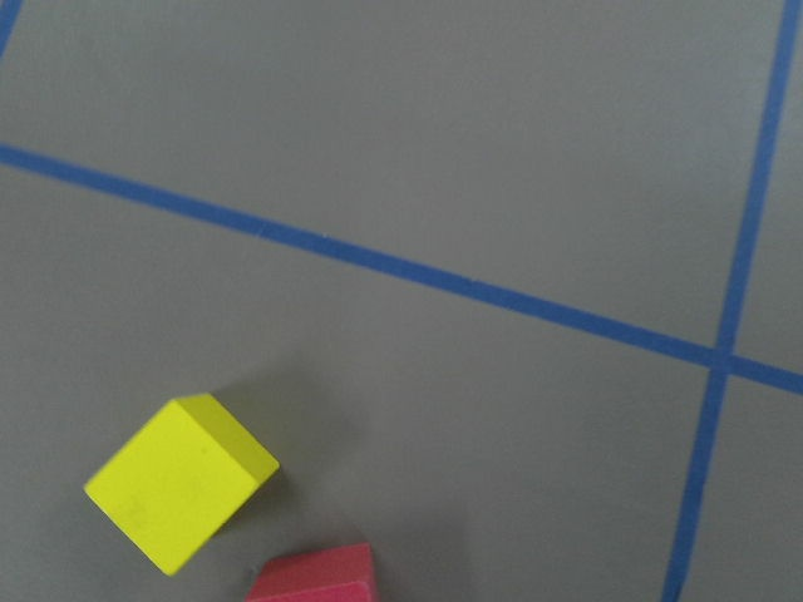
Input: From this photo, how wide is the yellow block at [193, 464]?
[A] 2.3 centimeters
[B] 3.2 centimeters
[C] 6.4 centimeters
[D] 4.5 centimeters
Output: C
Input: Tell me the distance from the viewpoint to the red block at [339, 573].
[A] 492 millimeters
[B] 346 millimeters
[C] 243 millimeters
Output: C
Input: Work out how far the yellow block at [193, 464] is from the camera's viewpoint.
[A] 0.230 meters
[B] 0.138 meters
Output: A
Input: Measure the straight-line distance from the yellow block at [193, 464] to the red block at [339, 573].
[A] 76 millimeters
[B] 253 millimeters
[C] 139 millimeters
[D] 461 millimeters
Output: A
